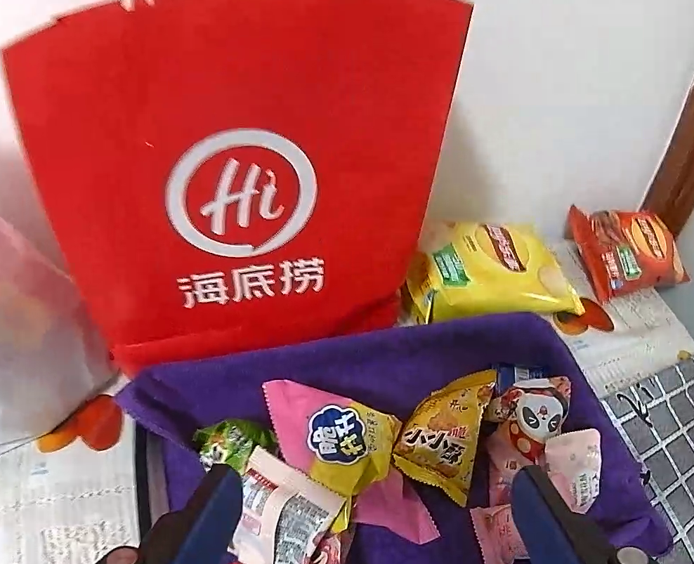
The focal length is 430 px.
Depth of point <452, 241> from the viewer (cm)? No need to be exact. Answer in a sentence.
Point <452, 241> has a depth from the camera of 39 cm.
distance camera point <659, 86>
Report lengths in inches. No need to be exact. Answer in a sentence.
From the lens, point <659, 86> is about 16 in away.
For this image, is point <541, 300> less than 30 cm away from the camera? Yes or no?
No
